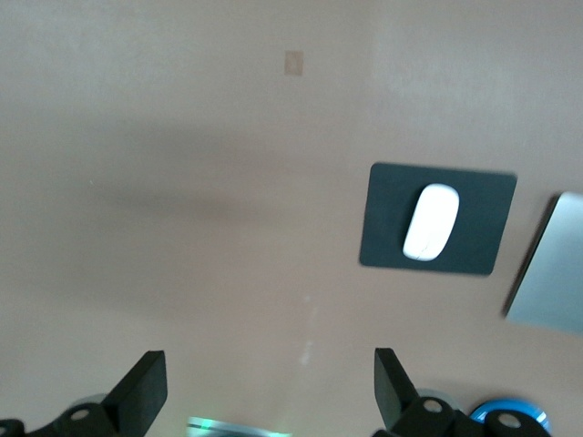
Operator: How far does pixel (x=83, y=113) lie from the point of view of this shot (m)? Roughly is fine.
Robot: 0.50 meters from the camera.
Operator: How far is pixel (x=384, y=385) from me, looking through this camera (m)? Roughly is fine.
Robot: Somewhere near 0.13 meters.
Operator: How far is it from pixel (x=67, y=376) over to pixel (x=140, y=153) (m)? Roughly is fine.
Robot: Around 0.46 meters.
Operator: Pixel (x=127, y=274) closer than pixel (x=117, y=57)? (yes/no)
Robot: No
Operator: Can you estimate how far pixel (x=232, y=244) is from pixel (x=83, y=113) (m)? Roughly is fine.
Robot: About 0.28 meters apart.
Operator: how far is it pixel (x=384, y=385) to pixel (x=127, y=274)
Use m. Roughly is fine.
Robot: It comes to 0.54 meters.
Operator: Depth estimate for pixel (x=140, y=153), please. Use m. Roughly is fine.
Robot: Estimated at 0.51 meters.
Operator: Would you say pixel (x=232, y=244) sits under 0.26 meters away from the camera? (yes/no)
Robot: No
